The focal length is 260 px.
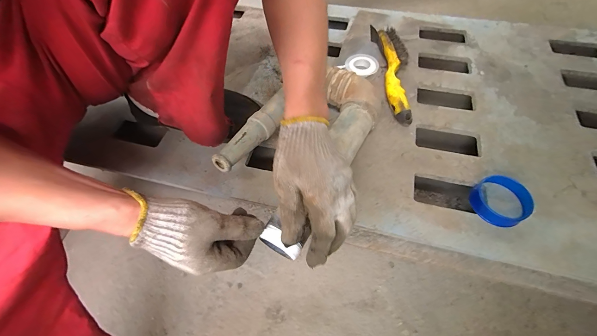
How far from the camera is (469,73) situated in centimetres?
56.9

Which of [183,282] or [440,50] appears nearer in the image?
[440,50]

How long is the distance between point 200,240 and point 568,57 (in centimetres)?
80.6

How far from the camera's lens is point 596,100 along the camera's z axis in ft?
1.67

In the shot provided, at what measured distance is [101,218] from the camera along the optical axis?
0.26 metres

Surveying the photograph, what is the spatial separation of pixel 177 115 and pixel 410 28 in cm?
60.7

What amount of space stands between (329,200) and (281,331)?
1.901ft

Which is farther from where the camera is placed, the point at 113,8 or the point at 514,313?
the point at 514,313

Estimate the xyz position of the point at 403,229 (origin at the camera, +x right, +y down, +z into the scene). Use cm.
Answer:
(15.5, 9.1, 39.1)

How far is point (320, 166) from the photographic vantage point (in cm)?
29.5

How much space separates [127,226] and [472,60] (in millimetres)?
704

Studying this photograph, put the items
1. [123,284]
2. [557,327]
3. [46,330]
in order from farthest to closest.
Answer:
1. [123,284]
2. [557,327]
3. [46,330]

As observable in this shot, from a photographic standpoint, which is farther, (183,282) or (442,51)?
(183,282)

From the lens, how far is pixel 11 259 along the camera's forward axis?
0.33 meters

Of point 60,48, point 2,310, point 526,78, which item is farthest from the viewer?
point 526,78

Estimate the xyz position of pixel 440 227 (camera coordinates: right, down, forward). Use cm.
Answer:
(20.9, 8.8, 38.9)

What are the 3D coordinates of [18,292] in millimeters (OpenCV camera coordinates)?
(-356, 158, 336)

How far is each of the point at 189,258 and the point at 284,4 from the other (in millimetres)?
331

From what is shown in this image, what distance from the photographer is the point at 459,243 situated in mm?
375

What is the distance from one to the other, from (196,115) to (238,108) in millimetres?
117

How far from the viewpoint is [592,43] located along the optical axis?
1.941 ft

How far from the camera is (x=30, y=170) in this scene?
10.36 inches

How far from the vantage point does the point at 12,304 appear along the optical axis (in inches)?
13.16
